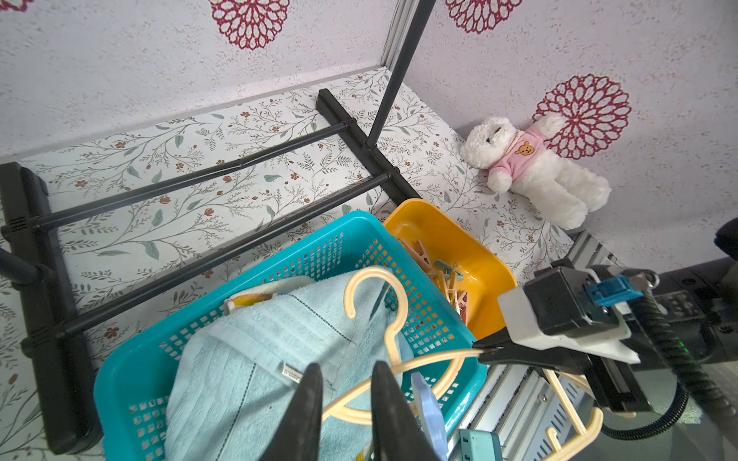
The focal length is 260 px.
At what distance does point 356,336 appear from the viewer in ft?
0.969

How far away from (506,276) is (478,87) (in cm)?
52.1

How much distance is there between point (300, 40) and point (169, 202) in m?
0.447

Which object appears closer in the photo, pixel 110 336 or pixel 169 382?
pixel 169 382

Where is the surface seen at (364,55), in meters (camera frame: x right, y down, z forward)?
(0.040, -0.460, 0.730)

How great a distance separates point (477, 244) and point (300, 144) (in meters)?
0.388

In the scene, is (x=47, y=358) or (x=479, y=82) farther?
(x=479, y=82)

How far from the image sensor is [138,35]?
0.441 metres

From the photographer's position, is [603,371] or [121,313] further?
[121,313]

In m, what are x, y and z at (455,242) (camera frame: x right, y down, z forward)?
(0.196, 0.025, 0.484)

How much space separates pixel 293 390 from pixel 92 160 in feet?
1.632

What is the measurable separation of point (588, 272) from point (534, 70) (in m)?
0.650

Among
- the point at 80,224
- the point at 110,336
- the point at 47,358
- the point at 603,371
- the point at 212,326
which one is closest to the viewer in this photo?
the point at 603,371

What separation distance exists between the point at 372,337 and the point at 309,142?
15.48 inches

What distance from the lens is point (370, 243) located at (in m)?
0.397

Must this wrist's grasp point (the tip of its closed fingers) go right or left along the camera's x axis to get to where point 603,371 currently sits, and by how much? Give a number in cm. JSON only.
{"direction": "right", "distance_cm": 17.9}

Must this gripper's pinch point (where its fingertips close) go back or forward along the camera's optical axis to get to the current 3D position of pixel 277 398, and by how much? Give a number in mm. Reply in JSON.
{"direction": "forward", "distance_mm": 150}

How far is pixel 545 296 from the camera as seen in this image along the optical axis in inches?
5.85

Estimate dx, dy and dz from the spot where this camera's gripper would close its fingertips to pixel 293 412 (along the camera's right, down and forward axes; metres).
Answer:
(-0.016, -0.004, -0.025)

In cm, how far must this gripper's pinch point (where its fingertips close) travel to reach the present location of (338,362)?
19.8

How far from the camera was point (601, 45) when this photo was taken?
0.510 metres

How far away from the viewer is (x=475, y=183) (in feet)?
2.067

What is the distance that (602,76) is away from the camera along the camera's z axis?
523 mm

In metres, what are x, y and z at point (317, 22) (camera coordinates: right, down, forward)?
(-0.077, -0.443, 0.593)

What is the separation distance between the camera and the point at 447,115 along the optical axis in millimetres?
778

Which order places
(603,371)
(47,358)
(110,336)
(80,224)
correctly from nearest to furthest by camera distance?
(603,371) < (47,358) < (110,336) < (80,224)

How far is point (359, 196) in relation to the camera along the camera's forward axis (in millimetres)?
530
